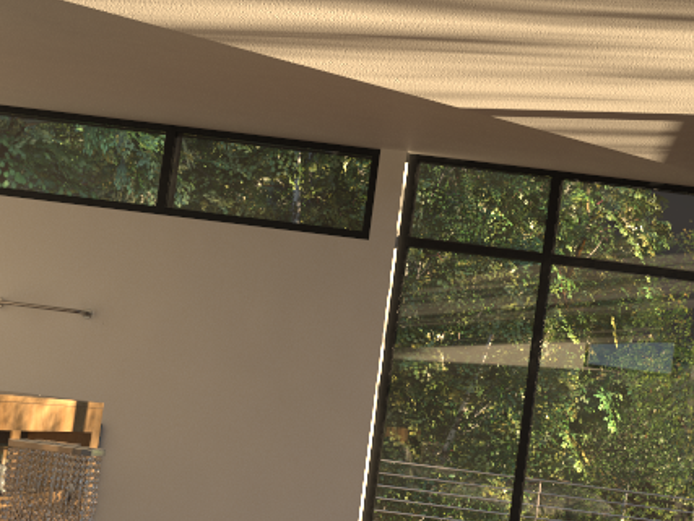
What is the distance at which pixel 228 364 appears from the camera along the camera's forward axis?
25.5 feet

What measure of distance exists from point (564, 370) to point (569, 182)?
102 centimetres

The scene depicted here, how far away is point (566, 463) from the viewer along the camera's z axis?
24.6 ft

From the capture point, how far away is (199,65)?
206 inches

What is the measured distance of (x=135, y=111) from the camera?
7485 mm

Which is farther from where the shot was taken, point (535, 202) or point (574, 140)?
point (535, 202)

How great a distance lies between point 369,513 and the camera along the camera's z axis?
7642 mm

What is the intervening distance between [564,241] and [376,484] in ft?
5.42

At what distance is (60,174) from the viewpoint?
8.13 m

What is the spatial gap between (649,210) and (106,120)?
2.99m

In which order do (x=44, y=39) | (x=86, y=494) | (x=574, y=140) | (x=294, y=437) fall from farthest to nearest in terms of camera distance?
(x=294, y=437) > (x=574, y=140) > (x=44, y=39) > (x=86, y=494)

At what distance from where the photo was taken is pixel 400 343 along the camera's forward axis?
7.74m

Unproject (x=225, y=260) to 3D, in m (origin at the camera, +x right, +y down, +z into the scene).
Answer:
(-0.64, 0.01, 7.84)

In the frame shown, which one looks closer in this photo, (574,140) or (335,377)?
(574,140)

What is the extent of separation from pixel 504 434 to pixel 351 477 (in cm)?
84

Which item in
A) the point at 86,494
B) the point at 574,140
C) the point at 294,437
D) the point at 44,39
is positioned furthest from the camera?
the point at 294,437

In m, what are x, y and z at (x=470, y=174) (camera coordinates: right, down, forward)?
(0.67, -0.46, 7.79)

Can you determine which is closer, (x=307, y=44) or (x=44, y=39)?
(x=307, y=44)

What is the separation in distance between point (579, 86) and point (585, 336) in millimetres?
2722

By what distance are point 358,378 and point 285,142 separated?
4.45ft

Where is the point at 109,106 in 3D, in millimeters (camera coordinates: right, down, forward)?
(-1156, -754, 7399)

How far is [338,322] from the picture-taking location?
770 cm

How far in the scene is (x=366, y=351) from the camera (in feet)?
25.1
